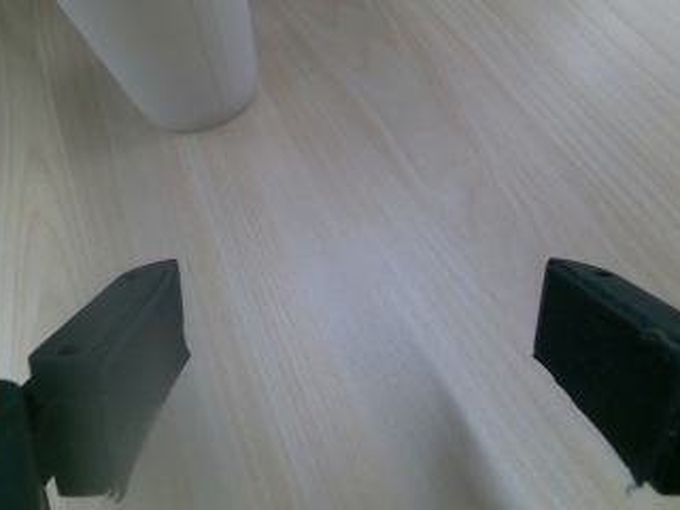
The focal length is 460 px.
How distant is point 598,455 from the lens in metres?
0.145

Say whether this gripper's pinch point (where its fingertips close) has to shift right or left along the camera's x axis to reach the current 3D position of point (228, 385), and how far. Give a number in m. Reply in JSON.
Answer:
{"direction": "left", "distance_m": 0.043}

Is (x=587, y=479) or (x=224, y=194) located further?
(x=224, y=194)

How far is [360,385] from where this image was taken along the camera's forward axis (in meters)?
0.158

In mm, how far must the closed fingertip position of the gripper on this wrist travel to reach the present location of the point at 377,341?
59

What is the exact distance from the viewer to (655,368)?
0.232ft

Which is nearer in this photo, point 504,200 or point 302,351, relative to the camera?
point 302,351

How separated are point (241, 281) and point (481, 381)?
94 mm

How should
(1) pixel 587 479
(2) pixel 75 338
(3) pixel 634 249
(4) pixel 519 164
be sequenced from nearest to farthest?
1. (2) pixel 75 338
2. (1) pixel 587 479
3. (3) pixel 634 249
4. (4) pixel 519 164

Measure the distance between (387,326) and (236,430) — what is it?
6.3cm

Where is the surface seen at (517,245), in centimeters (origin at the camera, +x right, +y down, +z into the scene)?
(6.8, -0.4, 18.1)

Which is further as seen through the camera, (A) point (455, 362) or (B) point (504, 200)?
(B) point (504, 200)

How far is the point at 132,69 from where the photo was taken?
0.595ft

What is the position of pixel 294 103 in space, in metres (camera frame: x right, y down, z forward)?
(-0.023, -0.074, 0.224)

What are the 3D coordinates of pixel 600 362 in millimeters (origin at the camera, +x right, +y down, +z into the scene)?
(45, 19, 83)

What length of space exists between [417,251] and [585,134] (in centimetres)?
9.5

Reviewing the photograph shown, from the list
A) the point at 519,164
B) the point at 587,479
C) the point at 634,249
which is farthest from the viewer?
the point at 519,164

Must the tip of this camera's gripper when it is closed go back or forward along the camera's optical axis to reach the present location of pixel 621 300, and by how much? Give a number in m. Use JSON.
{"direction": "back", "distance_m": 0.033}

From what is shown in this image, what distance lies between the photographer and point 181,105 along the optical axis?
0.202 metres

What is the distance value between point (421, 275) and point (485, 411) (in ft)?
0.172

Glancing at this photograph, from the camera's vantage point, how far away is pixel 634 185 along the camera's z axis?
0.627 ft

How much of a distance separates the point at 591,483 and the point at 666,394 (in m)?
0.092

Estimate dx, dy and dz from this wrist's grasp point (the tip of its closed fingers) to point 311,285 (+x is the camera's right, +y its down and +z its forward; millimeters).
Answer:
(-15, 5, 64)

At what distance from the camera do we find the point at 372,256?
0.182 meters

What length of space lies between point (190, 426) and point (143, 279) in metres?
0.085

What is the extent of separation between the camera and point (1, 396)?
0.060 m

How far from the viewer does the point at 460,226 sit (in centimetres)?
18.6
